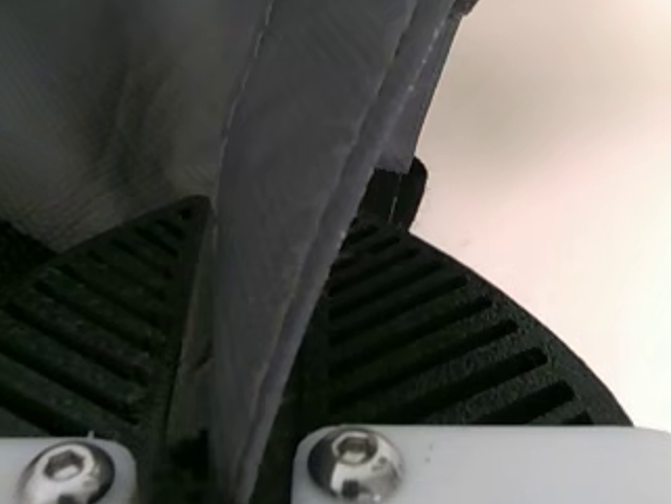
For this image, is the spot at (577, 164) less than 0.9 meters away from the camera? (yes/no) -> Yes.
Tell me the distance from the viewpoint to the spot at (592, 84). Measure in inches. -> 16.4 inches.
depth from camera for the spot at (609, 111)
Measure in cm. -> 41.8 centimeters.
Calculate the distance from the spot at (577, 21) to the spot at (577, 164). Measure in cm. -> 7.9 centimeters.
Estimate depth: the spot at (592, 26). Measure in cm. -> 42.5 centimeters.
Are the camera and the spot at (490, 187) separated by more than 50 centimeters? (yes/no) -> No.
